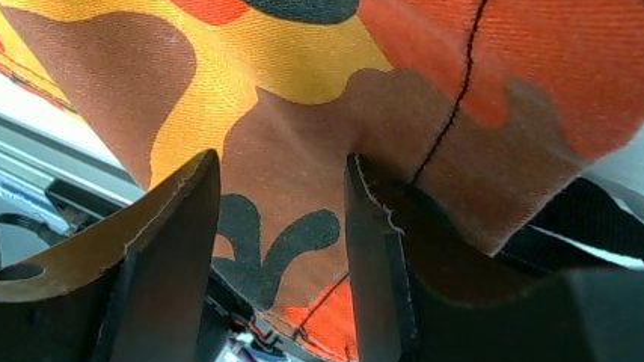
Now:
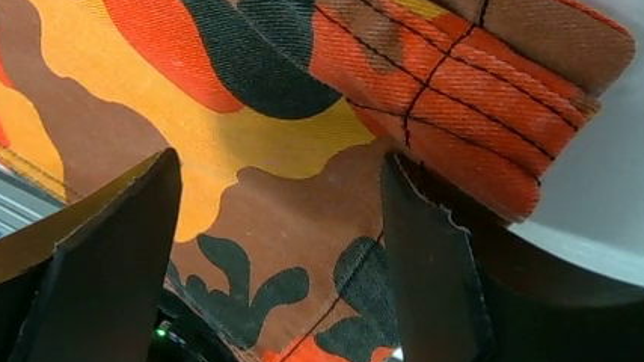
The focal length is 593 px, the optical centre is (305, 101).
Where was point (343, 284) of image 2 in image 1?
hidden
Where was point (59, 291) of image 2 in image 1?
on the gripper
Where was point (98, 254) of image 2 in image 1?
on the gripper
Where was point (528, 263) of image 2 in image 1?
on the gripper
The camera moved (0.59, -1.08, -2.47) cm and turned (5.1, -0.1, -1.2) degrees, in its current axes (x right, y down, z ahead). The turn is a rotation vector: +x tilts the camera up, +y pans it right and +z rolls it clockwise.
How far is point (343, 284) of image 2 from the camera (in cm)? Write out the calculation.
In image 1: hidden, so can't triangulate
Depth ≈ 17.9 cm
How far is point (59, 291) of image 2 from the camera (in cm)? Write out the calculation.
In image 1: it moves with the camera, so can't triangulate
Depth ≈ 7.8 cm
